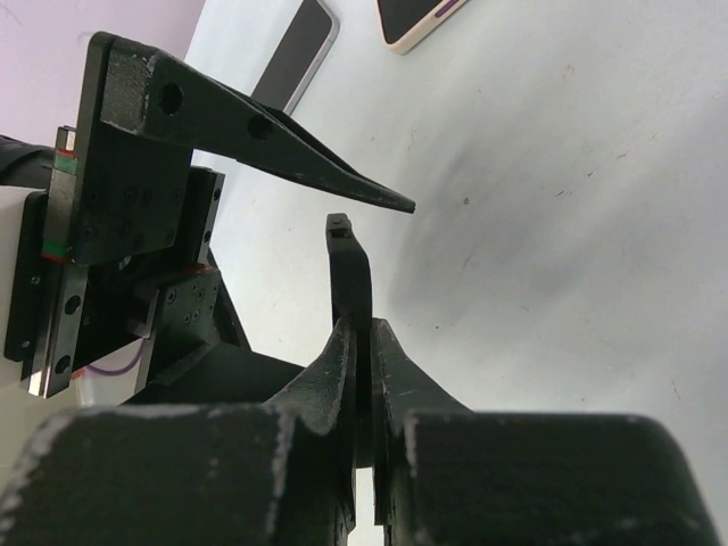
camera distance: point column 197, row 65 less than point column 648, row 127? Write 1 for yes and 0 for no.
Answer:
0
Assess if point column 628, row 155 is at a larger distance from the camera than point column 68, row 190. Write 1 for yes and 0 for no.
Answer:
1
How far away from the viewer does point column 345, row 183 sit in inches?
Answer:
6.8 in.
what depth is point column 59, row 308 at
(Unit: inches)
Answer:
5.2 in.
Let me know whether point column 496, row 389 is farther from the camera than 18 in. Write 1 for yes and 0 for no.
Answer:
0
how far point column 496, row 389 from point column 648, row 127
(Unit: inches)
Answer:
5.8 in.
